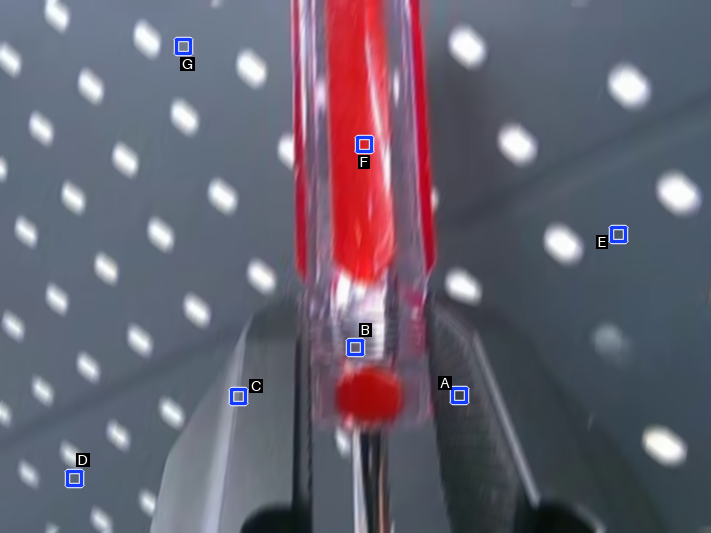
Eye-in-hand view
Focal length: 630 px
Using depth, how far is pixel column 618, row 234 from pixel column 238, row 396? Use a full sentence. Pixel column 618, row 234 and pixel column 238, row 396 are 92 mm apart.
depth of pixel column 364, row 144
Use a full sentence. Relative to the camera, pixel column 364, row 144 sits at a depth of 96 mm.
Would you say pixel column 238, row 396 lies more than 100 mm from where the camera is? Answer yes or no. no
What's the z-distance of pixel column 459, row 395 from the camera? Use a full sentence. The estimated depth of pixel column 459, row 395 from the camera is 79 mm.
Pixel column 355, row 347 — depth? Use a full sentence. Looking through the camera, pixel column 355, row 347 is about 95 mm away.
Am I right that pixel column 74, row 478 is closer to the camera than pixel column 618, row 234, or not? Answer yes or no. no
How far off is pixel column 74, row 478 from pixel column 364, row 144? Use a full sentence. The distance of pixel column 364, row 144 from pixel column 74, row 478 is about 154 mm.
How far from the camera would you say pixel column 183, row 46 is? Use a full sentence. From the viewpoint of this photo, pixel column 183, row 46 is 156 mm away.
